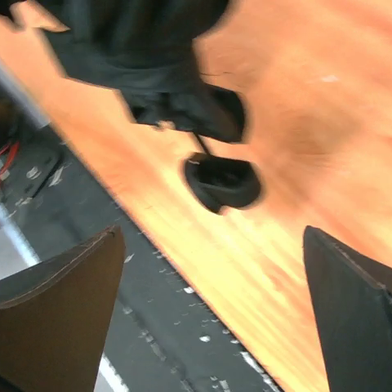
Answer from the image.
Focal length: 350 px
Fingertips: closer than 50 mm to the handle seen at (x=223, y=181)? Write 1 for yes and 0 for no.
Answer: 0
